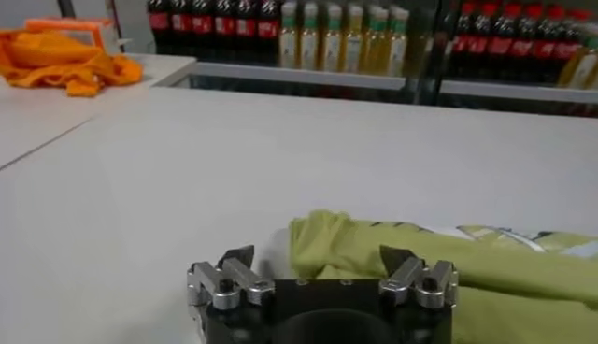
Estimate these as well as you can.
the surface at <514, 62> observed depth - 1.006 metres
distance from camera to the surface at <522, 89> - 1.017 metres
the surface at <196, 54> distance to camera - 1.028 metres
the surface at <504, 288> z distance from camera - 0.223 metres
